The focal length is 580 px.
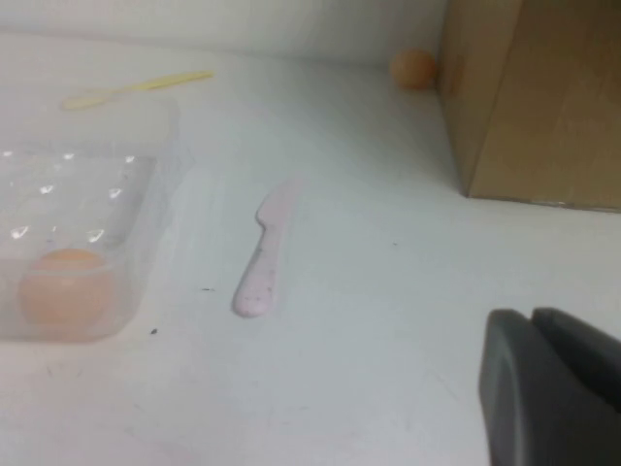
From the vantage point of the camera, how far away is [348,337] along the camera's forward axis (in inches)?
13.68

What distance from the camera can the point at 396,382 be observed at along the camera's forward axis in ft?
1.056

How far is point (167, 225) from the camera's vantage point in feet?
1.410

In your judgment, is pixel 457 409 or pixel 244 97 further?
pixel 244 97

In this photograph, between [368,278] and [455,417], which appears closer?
[455,417]

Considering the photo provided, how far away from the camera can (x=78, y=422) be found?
293 millimetres

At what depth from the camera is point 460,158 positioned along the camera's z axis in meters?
0.510

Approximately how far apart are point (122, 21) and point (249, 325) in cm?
47.0

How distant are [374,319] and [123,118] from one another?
30.4 centimetres

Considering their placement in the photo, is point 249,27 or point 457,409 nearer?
point 457,409

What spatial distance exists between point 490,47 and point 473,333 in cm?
21.9

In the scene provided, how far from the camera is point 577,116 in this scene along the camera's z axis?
0.418 m

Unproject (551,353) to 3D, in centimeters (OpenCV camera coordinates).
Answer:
(3.9, 1.8, 9.3)

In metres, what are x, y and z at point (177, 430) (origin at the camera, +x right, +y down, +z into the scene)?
(-0.062, 0.094, 0.292)

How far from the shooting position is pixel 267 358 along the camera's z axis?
33.1 centimetres

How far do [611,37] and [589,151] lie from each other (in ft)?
0.285

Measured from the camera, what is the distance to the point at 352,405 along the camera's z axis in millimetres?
309

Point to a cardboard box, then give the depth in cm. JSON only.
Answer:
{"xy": [534, 98], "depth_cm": 41.4}
